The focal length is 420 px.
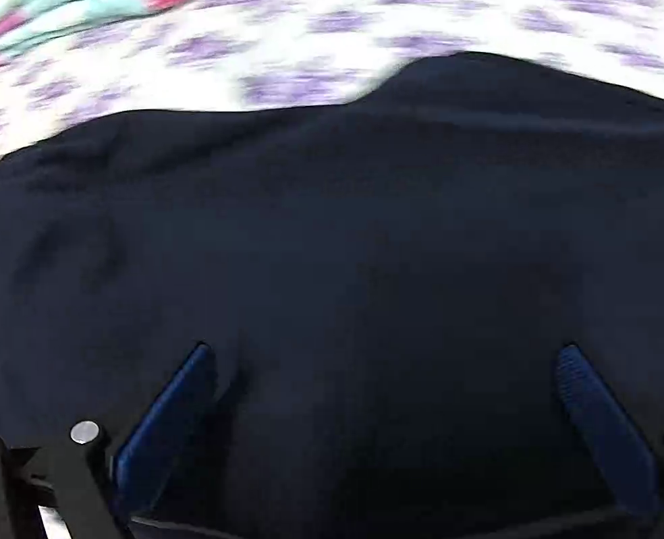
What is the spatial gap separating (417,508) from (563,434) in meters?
0.056

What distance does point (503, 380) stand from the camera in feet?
0.433

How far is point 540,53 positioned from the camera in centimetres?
22.5

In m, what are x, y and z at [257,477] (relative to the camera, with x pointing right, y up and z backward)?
(-0.026, -0.068, -0.122)

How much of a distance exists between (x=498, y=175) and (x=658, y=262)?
0.084m

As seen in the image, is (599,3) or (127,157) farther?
(599,3)

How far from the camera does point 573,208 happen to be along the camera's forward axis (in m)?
0.158

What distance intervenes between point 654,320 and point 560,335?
4.6cm

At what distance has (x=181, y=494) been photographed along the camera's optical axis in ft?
0.387

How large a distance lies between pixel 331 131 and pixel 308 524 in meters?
0.160

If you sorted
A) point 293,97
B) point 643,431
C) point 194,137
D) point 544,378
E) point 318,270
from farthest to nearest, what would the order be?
point 293,97
point 194,137
point 318,270
point 544,378
point 643,431

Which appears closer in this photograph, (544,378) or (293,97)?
(544,378)

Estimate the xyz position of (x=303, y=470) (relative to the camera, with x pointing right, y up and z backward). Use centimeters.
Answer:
(-1.1, -6.5, -12.3)

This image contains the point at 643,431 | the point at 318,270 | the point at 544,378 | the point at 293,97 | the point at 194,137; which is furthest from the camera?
the point at 293,97

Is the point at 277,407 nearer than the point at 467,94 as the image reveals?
Yes

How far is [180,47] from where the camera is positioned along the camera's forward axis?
0.852 feet

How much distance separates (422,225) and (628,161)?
0.119m

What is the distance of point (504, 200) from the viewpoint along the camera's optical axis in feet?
0.535

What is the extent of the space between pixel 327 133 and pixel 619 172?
0.145 metres

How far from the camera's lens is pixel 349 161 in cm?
17.6

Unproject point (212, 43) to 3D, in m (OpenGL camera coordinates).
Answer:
(-0.090, 0.158, -0.257)

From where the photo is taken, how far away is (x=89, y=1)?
0.307 meters

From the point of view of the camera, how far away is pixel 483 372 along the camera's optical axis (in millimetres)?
134
